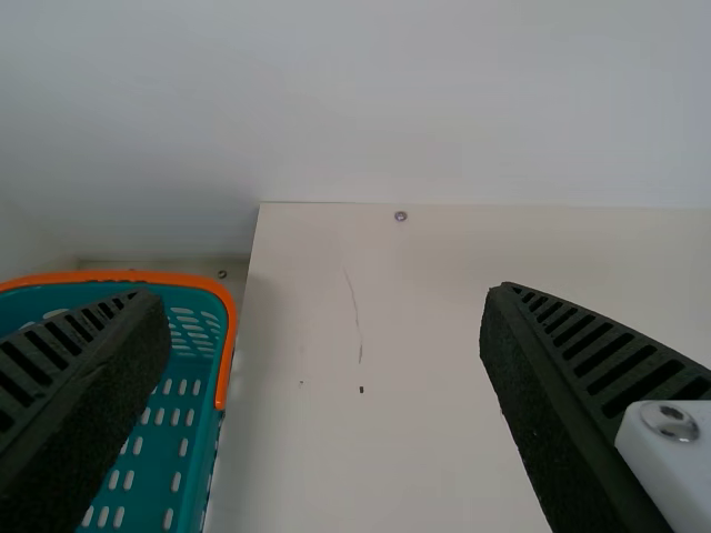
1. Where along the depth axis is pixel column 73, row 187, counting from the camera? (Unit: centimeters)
52.0 cm.
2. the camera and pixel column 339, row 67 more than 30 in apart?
No.
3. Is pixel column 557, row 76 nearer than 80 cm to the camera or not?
Yes.
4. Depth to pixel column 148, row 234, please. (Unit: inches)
23.6 in.
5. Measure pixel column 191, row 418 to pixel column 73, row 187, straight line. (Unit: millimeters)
317 mm.
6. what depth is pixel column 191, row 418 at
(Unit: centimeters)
53.5 cm.
